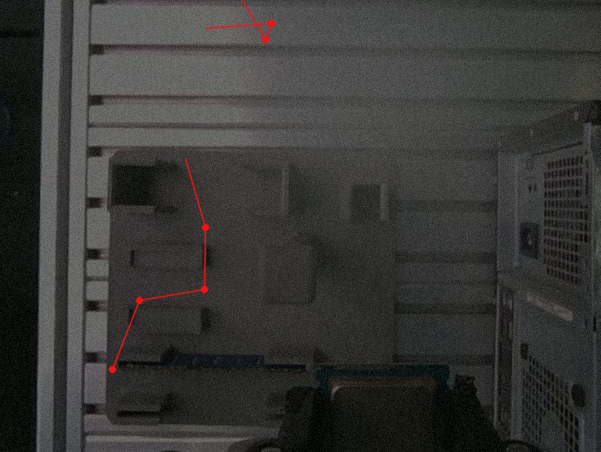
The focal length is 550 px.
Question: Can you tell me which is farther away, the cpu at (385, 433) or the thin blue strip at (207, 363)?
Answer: thin blue strip

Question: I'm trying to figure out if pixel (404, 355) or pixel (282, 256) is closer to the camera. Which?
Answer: pixel (282, 256)

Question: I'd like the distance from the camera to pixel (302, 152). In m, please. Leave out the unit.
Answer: 0.428

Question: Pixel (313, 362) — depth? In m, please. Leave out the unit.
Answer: 0.404

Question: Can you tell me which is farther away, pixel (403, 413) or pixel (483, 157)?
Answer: pixel (483, 157)

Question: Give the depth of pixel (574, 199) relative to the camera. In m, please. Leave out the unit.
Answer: 0.302

